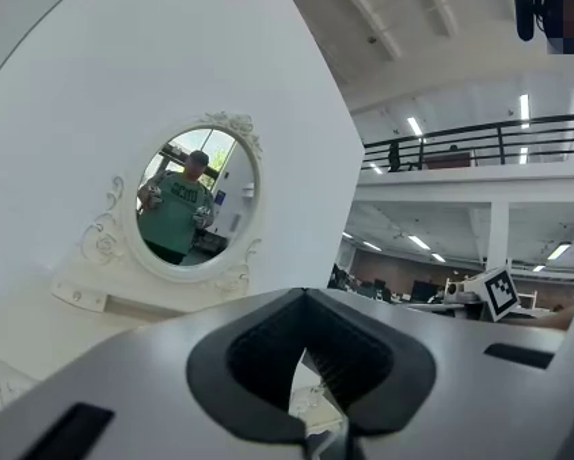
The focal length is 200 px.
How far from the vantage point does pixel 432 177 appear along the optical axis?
7.982 ft

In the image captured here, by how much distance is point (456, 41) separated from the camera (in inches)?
97.39

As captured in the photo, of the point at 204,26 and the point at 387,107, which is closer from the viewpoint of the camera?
the point at 204,26

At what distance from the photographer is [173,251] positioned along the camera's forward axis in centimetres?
76.8

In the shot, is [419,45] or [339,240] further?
[419,45]

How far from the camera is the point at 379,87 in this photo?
3.99 meters

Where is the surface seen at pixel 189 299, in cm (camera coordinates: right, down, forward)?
(-38.2, 28.0, 78.6)

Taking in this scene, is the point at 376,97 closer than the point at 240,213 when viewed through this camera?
No

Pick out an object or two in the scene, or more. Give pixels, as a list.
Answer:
- mirror [192, 200]

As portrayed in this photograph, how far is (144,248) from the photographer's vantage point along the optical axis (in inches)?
26.34

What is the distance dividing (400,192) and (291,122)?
2559mm

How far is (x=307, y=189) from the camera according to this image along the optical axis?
1083 millimetres

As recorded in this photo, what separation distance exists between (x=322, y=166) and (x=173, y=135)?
79.4 cm

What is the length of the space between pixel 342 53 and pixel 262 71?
16.906ft

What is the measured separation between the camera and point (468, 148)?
7.377 feet

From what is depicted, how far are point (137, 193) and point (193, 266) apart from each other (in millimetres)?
347

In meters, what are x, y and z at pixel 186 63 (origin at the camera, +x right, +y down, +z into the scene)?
(-0.428, -0.642, 0.616)

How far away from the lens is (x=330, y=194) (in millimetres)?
1207
